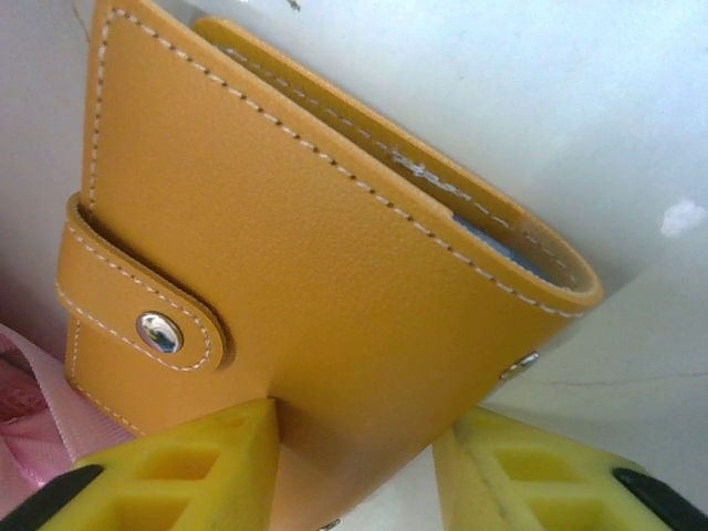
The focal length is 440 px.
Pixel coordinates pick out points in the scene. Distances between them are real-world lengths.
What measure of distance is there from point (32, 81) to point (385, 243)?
0.080m

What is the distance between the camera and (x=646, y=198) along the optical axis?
60mm

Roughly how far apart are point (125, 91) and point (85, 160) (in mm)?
19

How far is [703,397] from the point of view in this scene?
0.071 m

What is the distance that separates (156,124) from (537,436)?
0.264 feet

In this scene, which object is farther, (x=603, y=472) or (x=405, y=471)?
(x=405, y=471)

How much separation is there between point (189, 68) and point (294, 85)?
0.049ft

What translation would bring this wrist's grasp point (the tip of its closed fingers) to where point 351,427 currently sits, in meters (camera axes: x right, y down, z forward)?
(-0.001, -0.003, -0.012)

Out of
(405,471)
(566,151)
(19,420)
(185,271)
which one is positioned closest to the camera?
(566,151)

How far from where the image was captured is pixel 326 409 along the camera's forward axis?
0.082 meters

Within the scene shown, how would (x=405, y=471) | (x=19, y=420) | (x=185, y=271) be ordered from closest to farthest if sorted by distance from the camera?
(x=185, y=271) → (x=405, y=471) → (x=19, y=420)

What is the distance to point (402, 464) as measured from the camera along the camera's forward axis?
0.087m

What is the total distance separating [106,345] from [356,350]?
68 mm

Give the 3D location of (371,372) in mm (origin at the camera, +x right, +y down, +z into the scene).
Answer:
(3, 18, 73)

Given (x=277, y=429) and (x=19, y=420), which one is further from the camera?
(x=19, y=420)

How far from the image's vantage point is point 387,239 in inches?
2.41

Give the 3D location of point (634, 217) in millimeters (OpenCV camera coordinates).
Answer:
(40, -7, 62)

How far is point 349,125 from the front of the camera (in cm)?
6.6

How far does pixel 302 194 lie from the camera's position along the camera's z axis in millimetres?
63

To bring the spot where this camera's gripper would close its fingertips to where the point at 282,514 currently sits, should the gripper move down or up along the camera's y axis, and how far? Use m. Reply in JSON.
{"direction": "down", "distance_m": 0.029}

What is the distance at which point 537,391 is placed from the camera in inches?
3.19

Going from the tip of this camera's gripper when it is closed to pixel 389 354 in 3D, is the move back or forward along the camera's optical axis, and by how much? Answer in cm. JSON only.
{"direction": "back", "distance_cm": 2.4}

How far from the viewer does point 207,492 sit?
2.28 inches

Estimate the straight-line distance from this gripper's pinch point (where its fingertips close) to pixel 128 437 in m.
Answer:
0.077

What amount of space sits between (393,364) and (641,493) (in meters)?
0.038

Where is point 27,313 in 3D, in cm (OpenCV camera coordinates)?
(-9.6, 1.4, 12.7)

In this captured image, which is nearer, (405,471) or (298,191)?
(298,191)
